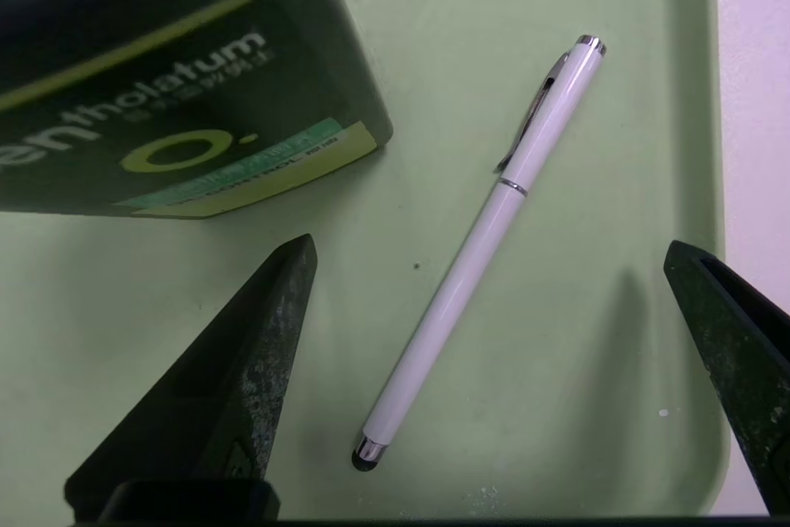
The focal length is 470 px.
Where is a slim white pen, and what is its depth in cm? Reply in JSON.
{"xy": [472, 271], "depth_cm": 13.6}
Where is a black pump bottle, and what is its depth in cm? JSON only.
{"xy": [174, 109], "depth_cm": 6.0}
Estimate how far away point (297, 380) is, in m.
0.14
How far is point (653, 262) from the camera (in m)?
0.14
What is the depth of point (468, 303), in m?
0.14
